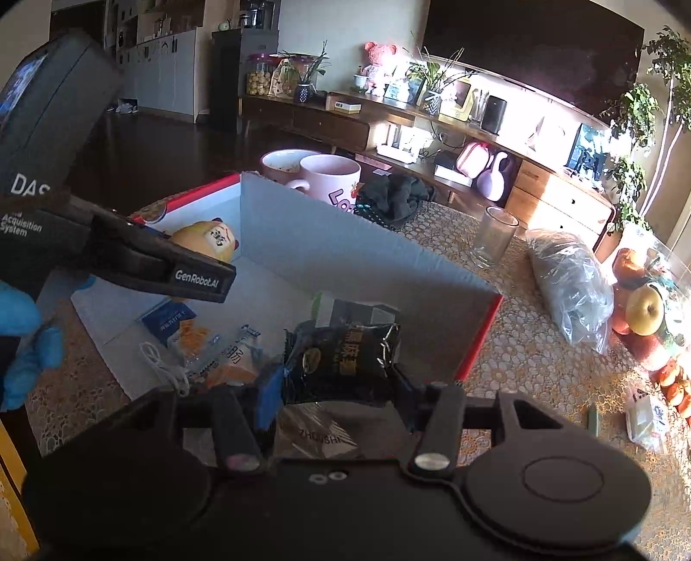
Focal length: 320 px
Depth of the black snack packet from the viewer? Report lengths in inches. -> approximately 5.4 inches
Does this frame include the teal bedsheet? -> no
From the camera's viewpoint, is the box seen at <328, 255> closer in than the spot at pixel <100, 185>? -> yes
